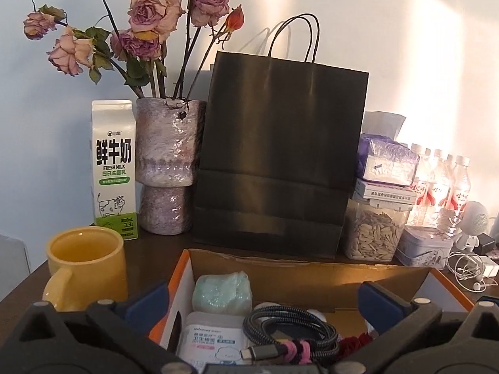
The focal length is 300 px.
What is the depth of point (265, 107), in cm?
45.2
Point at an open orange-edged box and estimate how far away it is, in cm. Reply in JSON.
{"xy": [306, 275], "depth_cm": 34.2}
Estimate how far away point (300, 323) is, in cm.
27.3
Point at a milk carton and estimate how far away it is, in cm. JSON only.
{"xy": [114, 168], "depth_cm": 41.7}
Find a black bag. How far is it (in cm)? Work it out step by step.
Pixel: (278, 168)
Edge pixels: (205, 121), (357, 142)
Span in pixels = sqrt((357 - 205)^2 + (142 - 121)^2) = 153 px
Real span: about 24.7 cm
Depth = focal length * real span / span in pixels = 300 * 24.7 / 153 = 48.4 cm
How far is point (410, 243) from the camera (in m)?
0.503
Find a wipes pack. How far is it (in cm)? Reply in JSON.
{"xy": [211, 339], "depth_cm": 23.2}
